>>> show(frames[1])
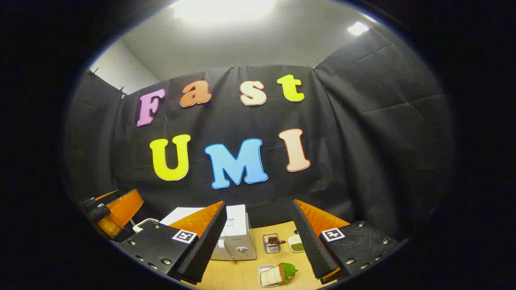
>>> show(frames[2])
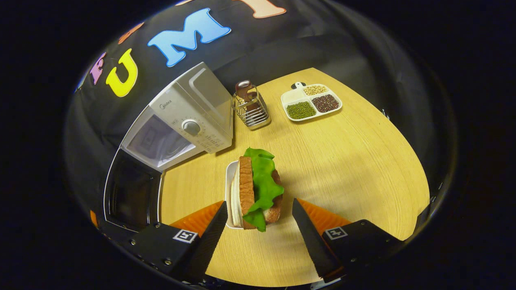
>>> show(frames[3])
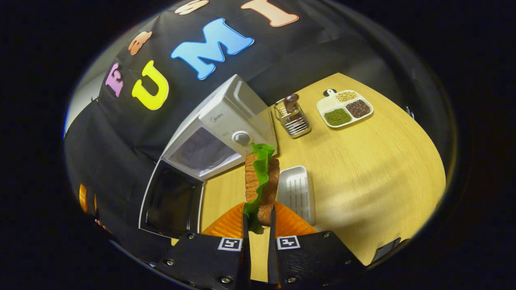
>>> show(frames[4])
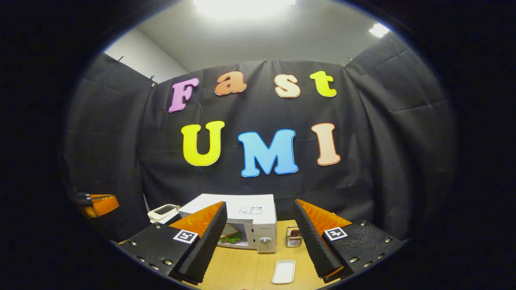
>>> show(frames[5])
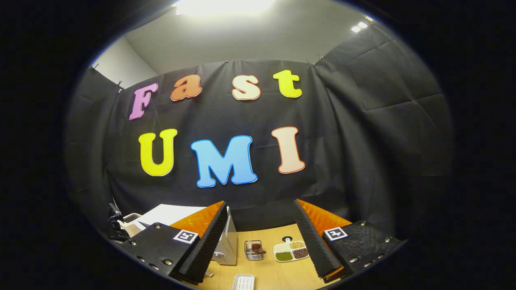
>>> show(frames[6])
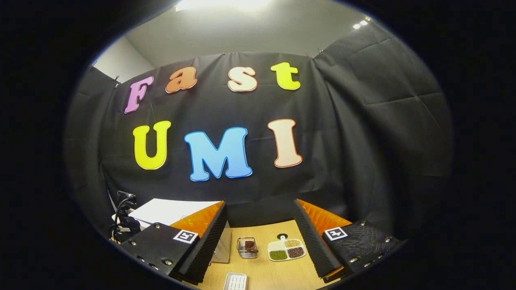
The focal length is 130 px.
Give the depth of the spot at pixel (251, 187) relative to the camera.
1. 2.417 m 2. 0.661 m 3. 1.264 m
2
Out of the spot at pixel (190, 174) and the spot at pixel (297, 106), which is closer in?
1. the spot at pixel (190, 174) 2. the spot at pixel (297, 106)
1
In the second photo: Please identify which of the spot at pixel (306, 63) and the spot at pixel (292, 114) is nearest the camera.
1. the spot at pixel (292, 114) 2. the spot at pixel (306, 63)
1
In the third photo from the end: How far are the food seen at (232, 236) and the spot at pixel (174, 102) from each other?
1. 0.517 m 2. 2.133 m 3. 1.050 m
3
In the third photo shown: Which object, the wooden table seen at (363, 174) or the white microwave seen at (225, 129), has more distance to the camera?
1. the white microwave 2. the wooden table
1
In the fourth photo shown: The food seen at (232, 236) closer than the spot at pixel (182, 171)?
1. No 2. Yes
2
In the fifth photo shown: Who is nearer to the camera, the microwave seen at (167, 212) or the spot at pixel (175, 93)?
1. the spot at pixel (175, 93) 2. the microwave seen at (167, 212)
2
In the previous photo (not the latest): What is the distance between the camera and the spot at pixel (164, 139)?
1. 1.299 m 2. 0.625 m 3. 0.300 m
2
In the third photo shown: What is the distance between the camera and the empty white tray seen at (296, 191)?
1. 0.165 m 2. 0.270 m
2
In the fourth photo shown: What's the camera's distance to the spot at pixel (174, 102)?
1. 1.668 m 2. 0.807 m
2
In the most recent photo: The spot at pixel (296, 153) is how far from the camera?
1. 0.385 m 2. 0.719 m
2
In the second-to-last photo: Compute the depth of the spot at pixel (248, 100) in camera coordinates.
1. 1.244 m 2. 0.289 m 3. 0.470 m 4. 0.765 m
4
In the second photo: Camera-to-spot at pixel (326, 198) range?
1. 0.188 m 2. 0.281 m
1
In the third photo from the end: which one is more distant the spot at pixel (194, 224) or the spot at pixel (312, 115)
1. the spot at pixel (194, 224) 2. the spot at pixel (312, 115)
2
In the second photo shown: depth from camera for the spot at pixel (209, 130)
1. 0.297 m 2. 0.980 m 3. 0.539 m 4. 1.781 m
1
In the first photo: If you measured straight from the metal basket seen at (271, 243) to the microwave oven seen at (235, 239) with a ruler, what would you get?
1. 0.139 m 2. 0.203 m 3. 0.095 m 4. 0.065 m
2
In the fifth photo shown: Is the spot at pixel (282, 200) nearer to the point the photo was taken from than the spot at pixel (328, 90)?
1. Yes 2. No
1
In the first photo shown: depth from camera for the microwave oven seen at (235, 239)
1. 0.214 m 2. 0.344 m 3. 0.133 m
2
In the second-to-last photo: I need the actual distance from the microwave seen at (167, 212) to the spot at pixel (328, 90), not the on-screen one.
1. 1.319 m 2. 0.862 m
1
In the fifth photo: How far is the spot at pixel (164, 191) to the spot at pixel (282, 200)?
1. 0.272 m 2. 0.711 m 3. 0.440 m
2
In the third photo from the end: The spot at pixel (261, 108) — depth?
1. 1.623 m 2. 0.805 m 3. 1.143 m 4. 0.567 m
2
